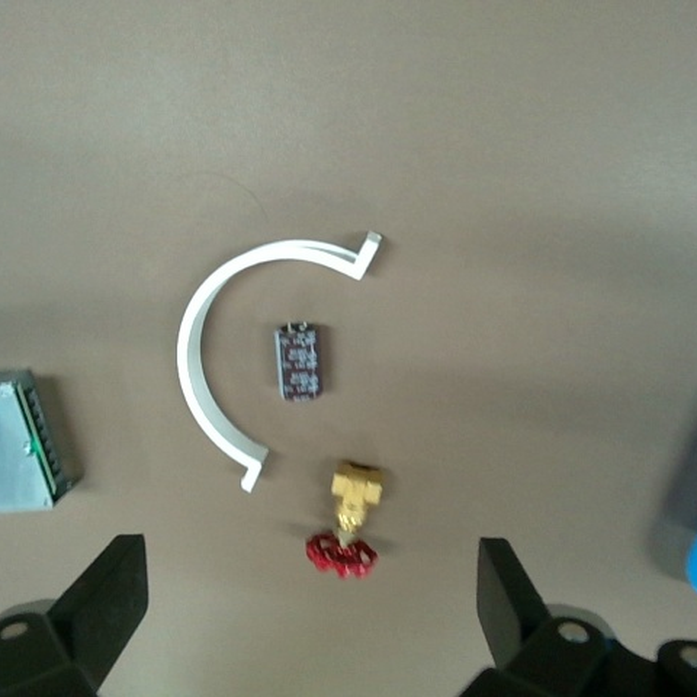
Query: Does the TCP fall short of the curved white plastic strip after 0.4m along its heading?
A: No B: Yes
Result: A
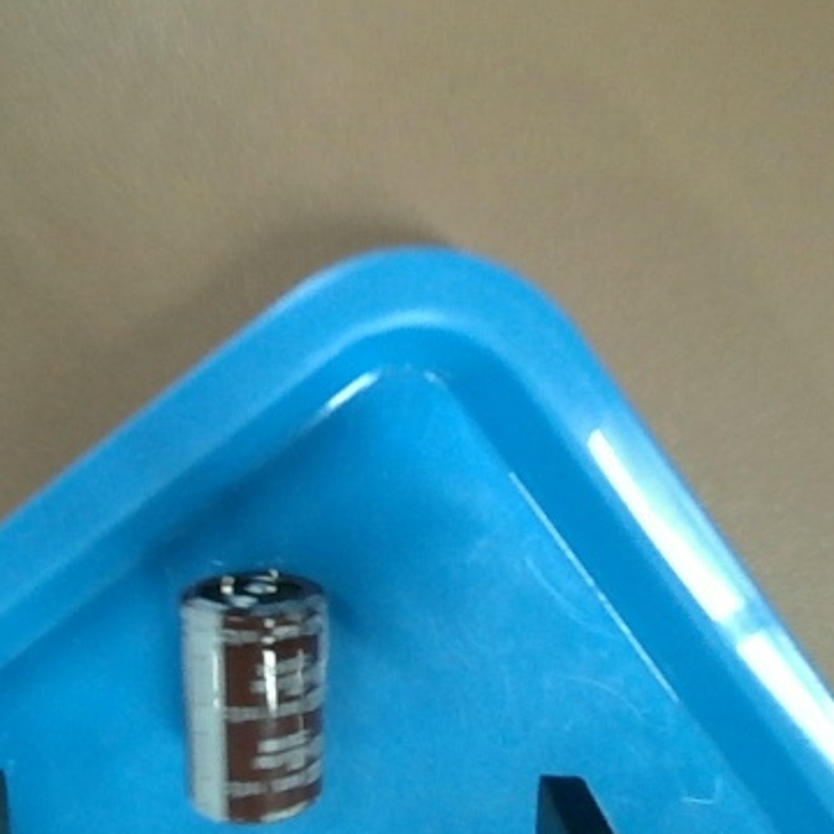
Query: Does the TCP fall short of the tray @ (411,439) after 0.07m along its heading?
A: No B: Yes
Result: A
